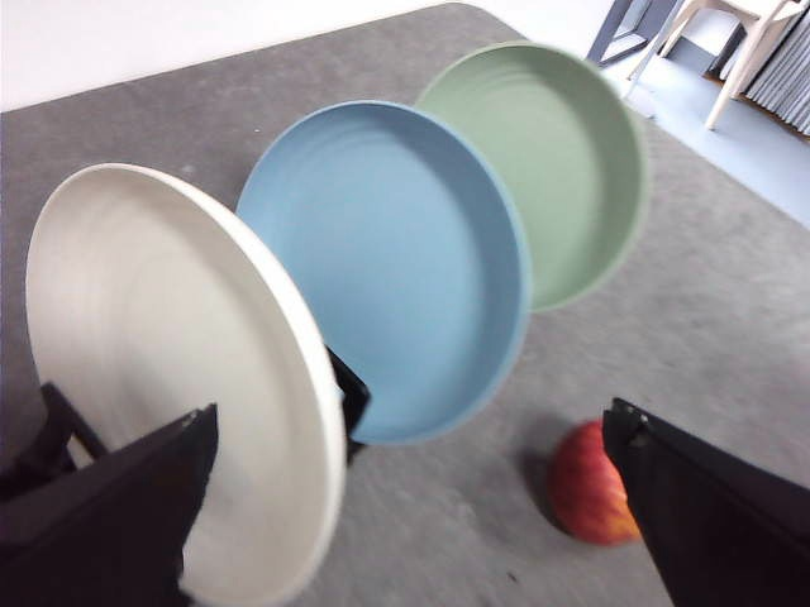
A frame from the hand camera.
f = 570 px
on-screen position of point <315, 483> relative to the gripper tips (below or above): Below
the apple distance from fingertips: 9.9 inches
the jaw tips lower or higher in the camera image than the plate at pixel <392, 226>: Lower
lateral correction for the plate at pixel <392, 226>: Left
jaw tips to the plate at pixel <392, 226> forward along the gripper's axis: 9.1 inches
